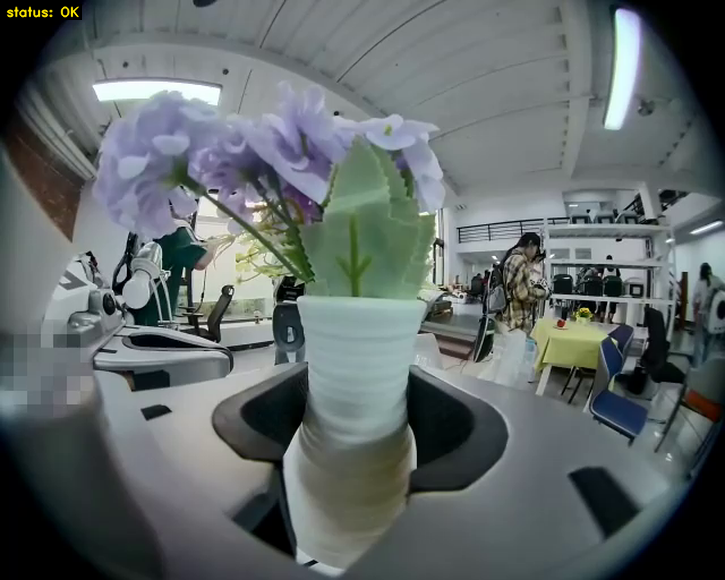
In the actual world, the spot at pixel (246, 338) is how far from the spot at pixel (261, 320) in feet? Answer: 1.4
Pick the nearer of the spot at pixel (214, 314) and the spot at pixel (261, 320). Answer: spot at pixel (214, 314)
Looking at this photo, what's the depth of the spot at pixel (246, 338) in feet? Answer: 7.4
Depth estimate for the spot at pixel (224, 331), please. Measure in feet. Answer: 6.7
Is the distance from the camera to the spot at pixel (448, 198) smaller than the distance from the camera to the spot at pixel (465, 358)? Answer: No
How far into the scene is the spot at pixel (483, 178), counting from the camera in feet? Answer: 7.3
